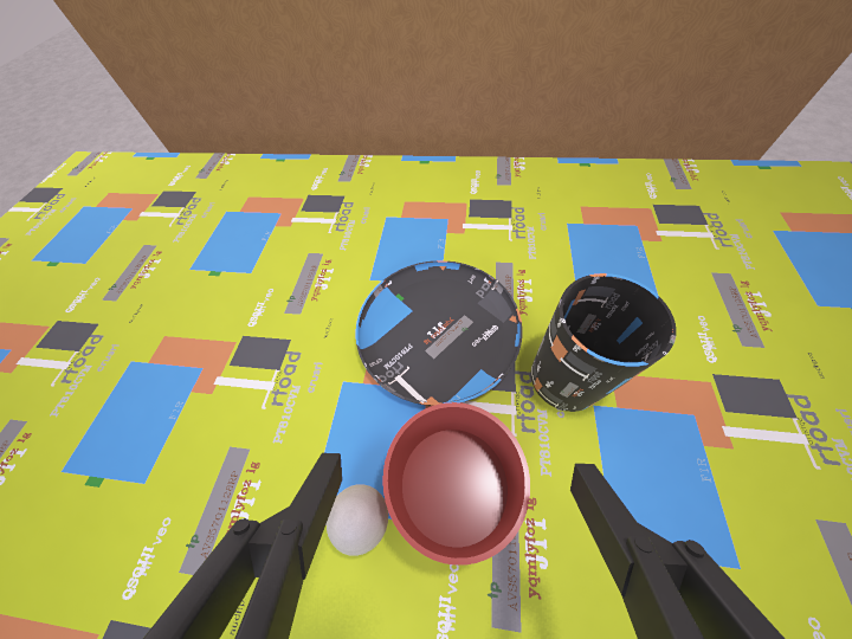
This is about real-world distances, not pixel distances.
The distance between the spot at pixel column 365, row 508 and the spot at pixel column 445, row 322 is 17.8 cm.
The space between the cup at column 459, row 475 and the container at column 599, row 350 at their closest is 5.7 cm.
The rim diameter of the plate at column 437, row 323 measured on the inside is 15.6 cm.
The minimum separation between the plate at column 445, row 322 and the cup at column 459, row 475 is 1.5 cm.
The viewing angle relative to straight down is 32 degrees.
